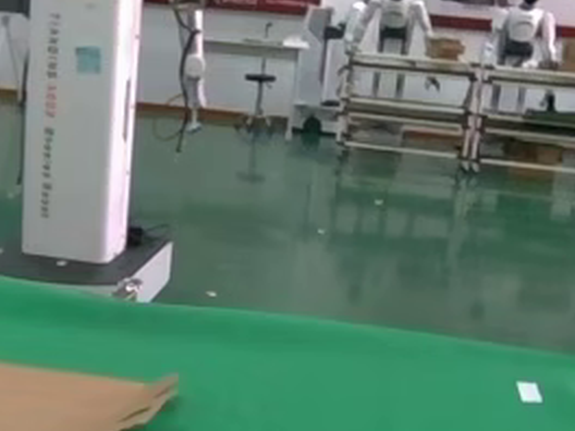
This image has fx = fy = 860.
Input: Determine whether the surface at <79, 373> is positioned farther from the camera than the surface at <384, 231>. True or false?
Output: false
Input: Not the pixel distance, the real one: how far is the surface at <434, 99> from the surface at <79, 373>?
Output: Somewhere around 5.87 m.
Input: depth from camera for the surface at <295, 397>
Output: Roughly 0.66 m from the viewpoint.
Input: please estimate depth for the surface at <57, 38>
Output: Looks like 2.48 m.
